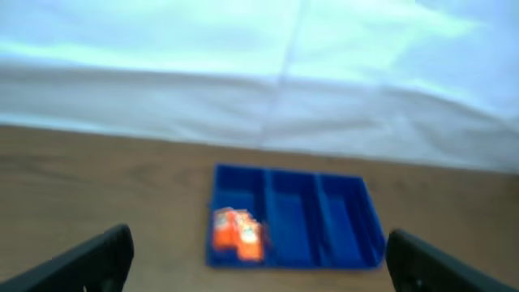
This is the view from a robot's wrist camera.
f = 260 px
Centering the tool tip on the blue tray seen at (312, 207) calls for a sideways translation of 3.7 in to the right.
The approach-axis offset between the TCP and the blue tray is 13.5 in.
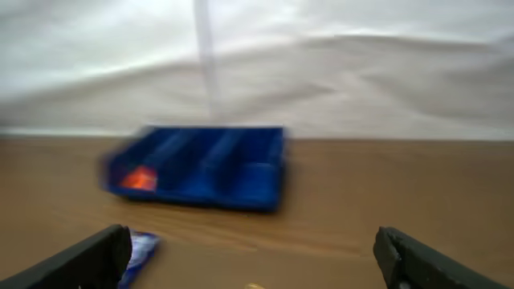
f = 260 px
Centering the tool tip on the blue plastic three-compartment tray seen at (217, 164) calls for a sideways translation of 2.5 in to the left.
The approach-axis offset between the TCP and the blue plastic three-compartment tray is 10.3 in.
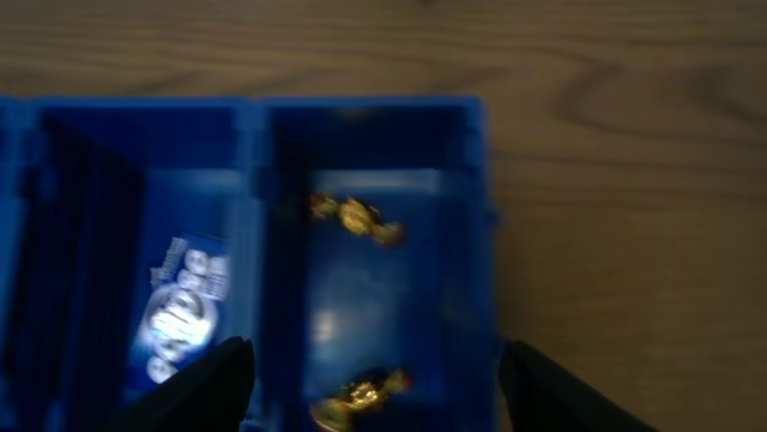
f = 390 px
Centering the tool tip on the blue plastic three-compartment tray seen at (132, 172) calls for a sideways translation of 6.0 in to the left.
The approach-axis offset between the TCP and the blue plastic three-compartment tray is 5.6 in.
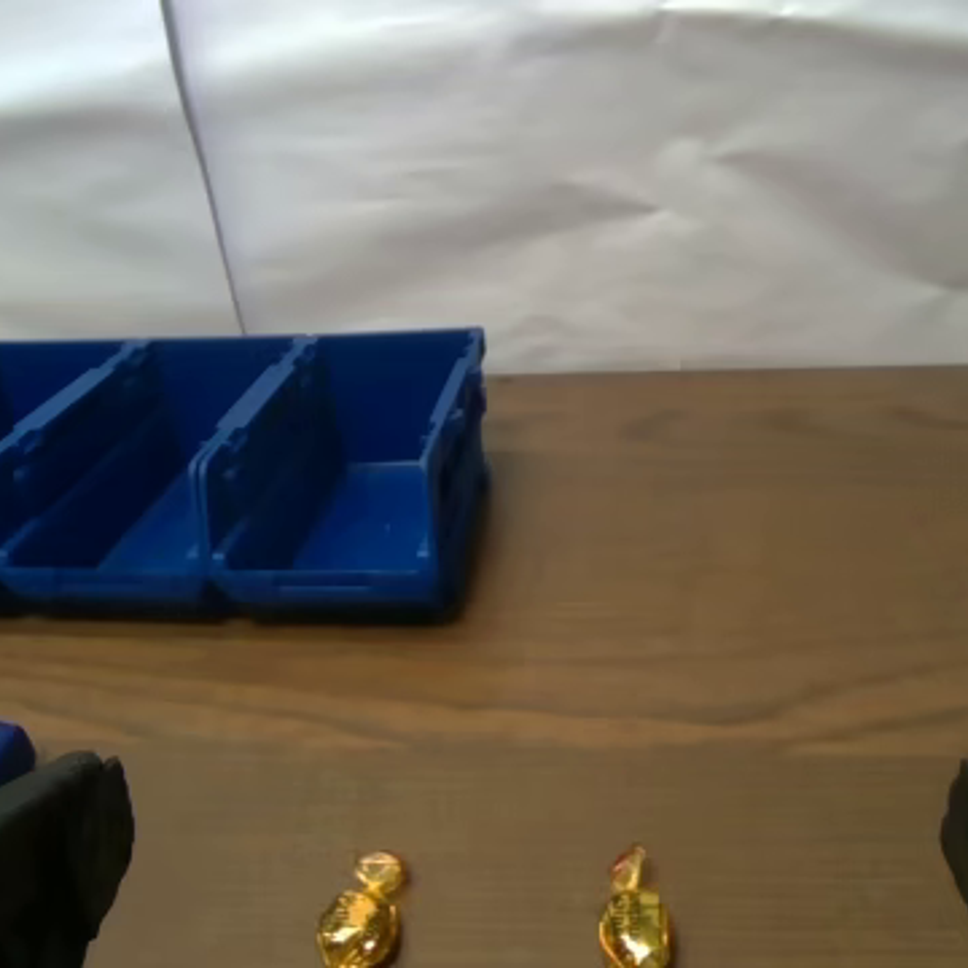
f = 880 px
Centering the tool tip on the gold candy seen at (356, 923) calls for a sideways translation of 2.3 in to the left.
The approach-axis offset between the TCP and the gold candy seen at (356, 923) is 3.6 in.
